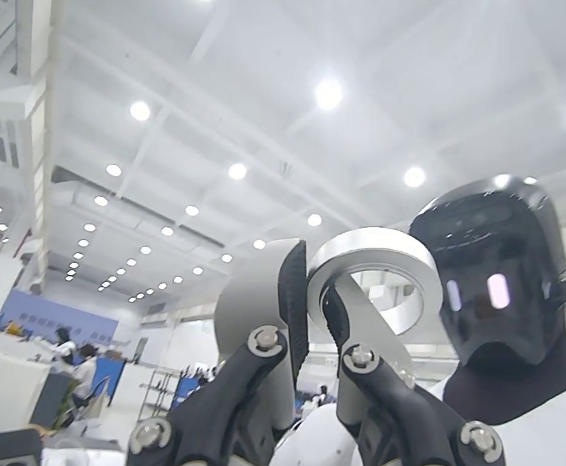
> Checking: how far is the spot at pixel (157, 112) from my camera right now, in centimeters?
600.1 cm.
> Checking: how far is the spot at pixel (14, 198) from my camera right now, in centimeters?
743.5 cm.
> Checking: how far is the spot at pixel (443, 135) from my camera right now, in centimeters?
504.7 cm.
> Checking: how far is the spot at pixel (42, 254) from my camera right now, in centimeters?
765.0 cm.
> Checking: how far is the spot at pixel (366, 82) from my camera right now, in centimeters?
479.4 cm.
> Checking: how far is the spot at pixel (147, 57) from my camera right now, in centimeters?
513.0 cm.
